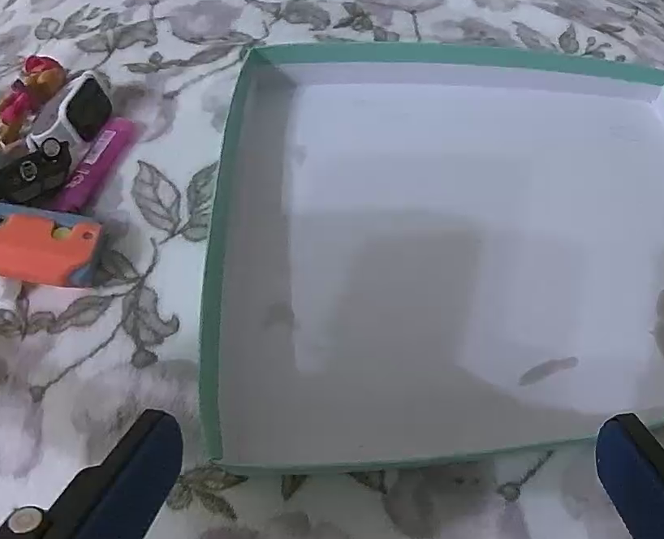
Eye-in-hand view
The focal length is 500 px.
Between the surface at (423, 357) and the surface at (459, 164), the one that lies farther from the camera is the surface at (459, 164).
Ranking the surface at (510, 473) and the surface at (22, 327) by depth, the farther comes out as the surface at (22, 327).
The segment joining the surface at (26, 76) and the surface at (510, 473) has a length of 370 millimetres.
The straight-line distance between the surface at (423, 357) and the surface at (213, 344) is 88 millimetres.
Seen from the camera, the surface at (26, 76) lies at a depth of 279 millimetres.
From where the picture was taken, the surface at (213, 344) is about 197 millimetres away.
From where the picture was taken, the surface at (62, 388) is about 207 millimetres away.
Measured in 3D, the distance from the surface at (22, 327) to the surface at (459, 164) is 251 millimetres.
